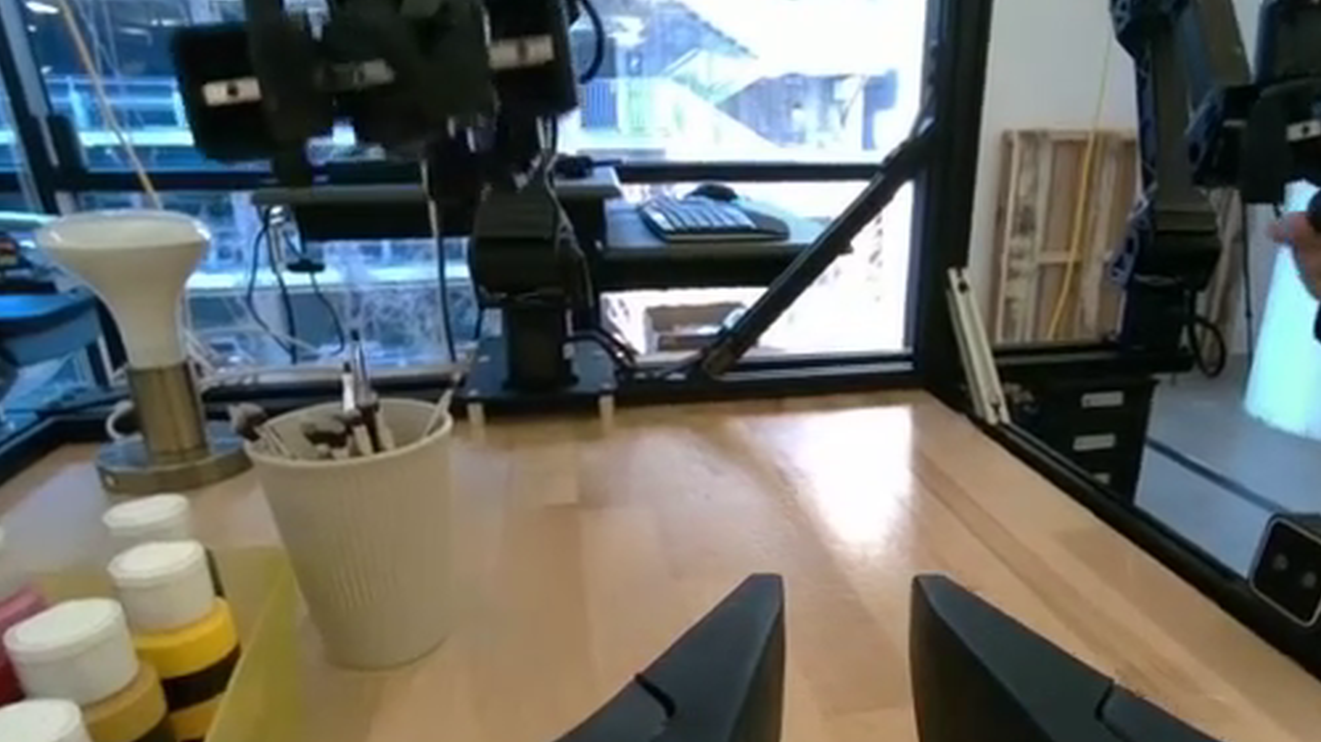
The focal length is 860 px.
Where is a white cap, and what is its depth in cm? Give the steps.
Location: (64, 642)
Endpoints: (54, 605), (92, 701)
Size in pixels = √((92 - 54)² + (701 - 605)²) = 103 px
Real size ≈ 3.1 cm
Distance from the camera = focal length × real size / size in pixels = 860 × 3.1 / 103 = 25.9 cm
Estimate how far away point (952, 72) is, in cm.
71.4
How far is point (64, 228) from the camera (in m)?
0.539
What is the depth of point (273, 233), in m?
1.133
